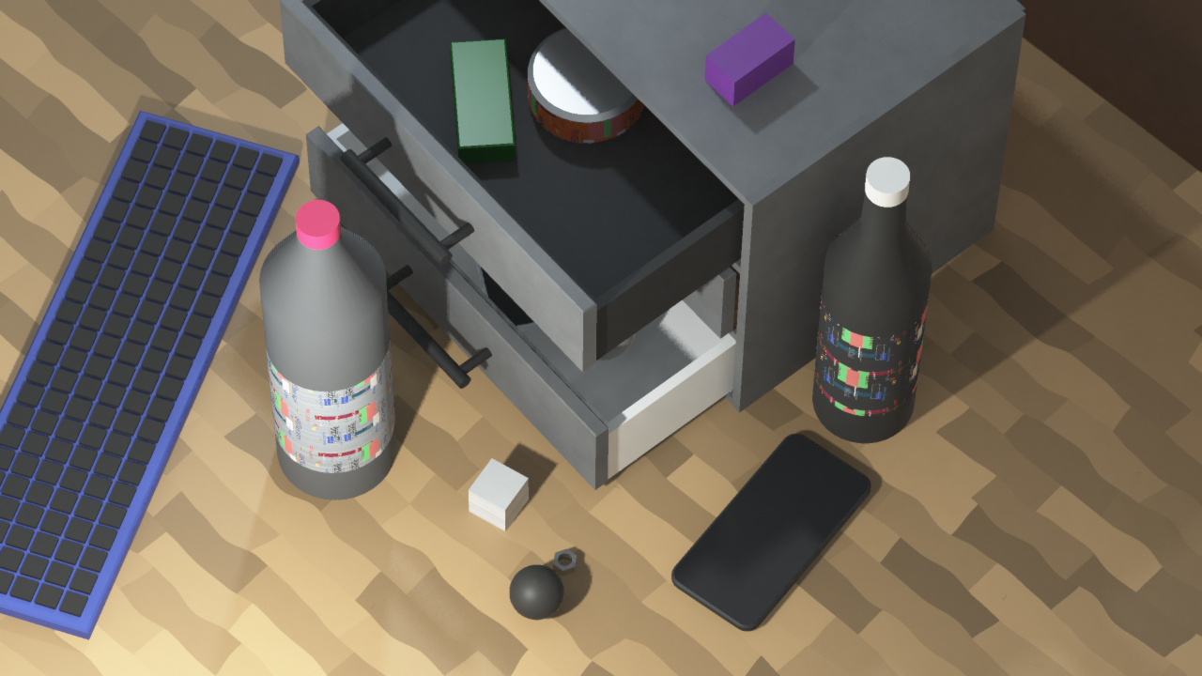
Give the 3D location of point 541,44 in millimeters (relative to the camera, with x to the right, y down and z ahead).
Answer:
(-43, -211, 3271)

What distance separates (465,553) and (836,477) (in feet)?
0.91

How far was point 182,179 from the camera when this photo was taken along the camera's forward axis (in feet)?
11.35

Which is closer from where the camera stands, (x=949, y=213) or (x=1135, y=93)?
(x=949, y=213)

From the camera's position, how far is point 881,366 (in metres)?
3.27

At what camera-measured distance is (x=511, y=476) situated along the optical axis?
3308 mm

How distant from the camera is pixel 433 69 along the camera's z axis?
3.30 meters

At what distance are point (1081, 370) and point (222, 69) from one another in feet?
2.31

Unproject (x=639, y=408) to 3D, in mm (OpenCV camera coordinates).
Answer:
(28, 51, 3290)

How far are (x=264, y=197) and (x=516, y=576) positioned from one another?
0.39 meters

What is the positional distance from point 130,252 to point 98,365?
0.333 ft

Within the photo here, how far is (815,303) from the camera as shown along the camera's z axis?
3.33 metres

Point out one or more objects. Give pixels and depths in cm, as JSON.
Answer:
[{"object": "bottle", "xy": [872, 314], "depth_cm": 320.8}, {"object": "cube", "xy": [498, 494], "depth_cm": 330.1}]

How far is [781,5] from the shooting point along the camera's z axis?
3224 millimetres

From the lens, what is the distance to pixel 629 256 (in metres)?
3.22

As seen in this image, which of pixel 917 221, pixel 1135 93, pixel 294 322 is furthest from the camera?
pixel 1135 93

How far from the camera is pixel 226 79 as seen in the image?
3.53 m

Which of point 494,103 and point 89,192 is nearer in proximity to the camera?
point 494,103
